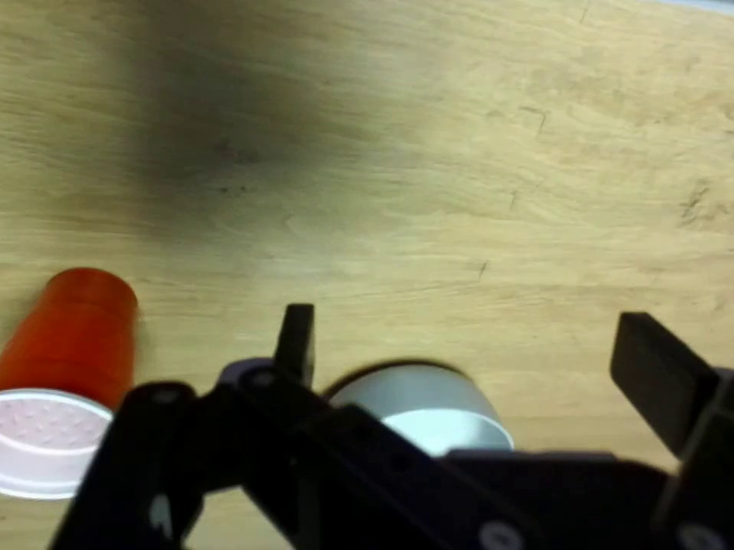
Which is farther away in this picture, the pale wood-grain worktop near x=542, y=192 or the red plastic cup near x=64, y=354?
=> The pale wood-grain worktop
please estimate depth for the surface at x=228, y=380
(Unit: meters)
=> 0.116 meters
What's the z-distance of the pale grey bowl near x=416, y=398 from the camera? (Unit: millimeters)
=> 464 millimeters
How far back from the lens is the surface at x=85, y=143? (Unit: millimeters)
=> 331 millimeters
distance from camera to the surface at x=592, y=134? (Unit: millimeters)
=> 387 millimeters
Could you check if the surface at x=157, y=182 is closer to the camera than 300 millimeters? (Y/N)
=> N
